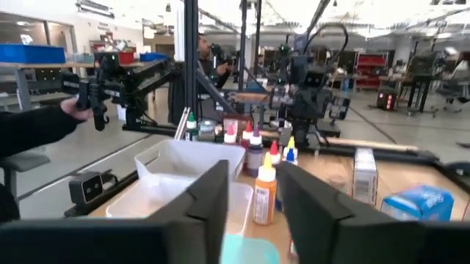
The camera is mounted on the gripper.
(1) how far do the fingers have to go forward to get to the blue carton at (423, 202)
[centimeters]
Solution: I'd say 10.2 centimeters.
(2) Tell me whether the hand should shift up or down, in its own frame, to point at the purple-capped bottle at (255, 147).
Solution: The gripper should go down.
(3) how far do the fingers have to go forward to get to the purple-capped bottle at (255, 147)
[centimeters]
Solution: I'd say 39.8 centimeters.
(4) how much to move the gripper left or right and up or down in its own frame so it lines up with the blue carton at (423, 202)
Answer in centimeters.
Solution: You'd move 18.0 centimeters to the right and 9.6 centimeters down.
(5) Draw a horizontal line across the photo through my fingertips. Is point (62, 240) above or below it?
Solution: In the photo, point (62, 240) is below the fingertips.
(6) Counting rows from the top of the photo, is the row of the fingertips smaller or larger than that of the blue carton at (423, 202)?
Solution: The row number is smaller for the fingertips.
